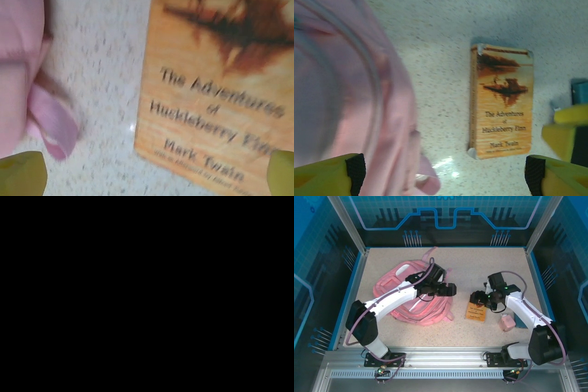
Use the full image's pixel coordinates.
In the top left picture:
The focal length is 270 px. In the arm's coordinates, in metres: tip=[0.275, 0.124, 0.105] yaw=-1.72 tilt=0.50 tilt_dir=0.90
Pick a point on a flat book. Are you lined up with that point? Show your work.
Flat book: pixel (240, 69)
Where the gripper would land: (209, 98)
Gap right in the picture ~ 0.016 m
Gap up in the picture ~ 0.019 m
Picture right, in the arm's axes = (cos(yaw), sin(yaw)) = (cos(-1.72), sin(-1.72)) = (-0.149, -0.989)
Picture up, in the arm's axes = (-sin(yaw), cos(yaw)) = (0.989, -0.149)
Move = gap right * picture right + gap up * picture up = 0.016 * (-0.149, -0.989) + 0.019 * (0.989, -0.149) = (0.016, -0.019) m
New position = tip + move = (0.275, 0.124) + (0.016, -0.019) = (0.291, 0.105) m
Length of the move = sqrt(0.016**2 + (-0.019)**2) = 0.025 m
Lined up (within 0.02 m)? 0.025 >= 0.02, so no
